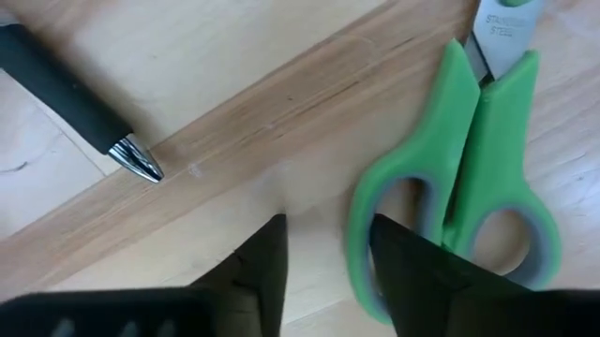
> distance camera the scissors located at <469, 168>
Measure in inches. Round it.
4 in
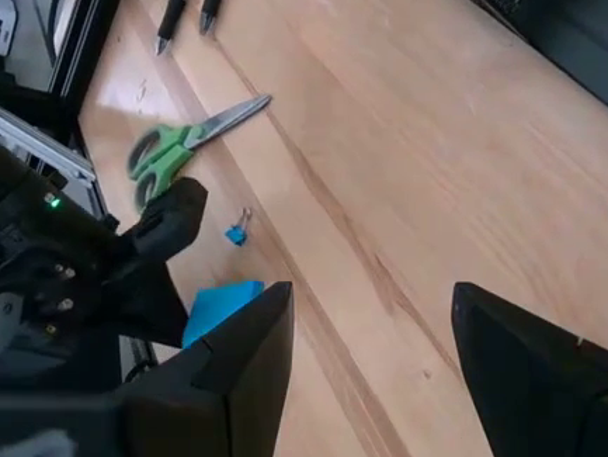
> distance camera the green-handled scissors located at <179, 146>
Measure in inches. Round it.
15 in
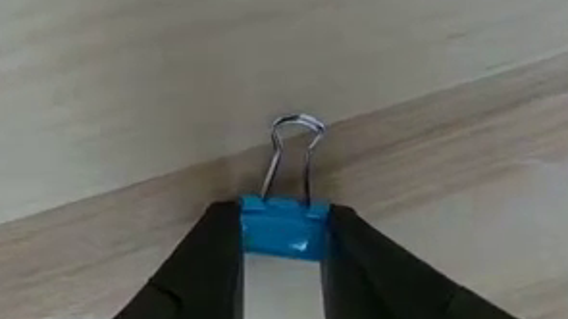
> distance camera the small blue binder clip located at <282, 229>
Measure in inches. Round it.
4 in
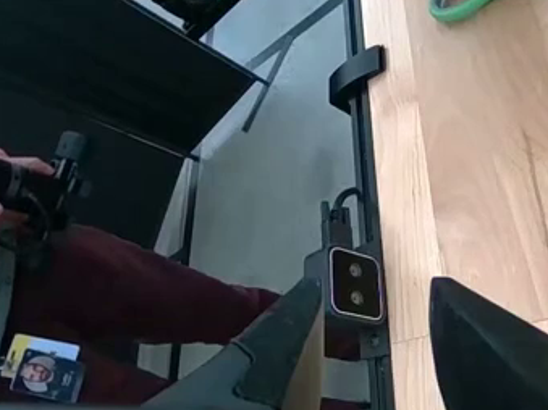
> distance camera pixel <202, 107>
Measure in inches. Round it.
91 in
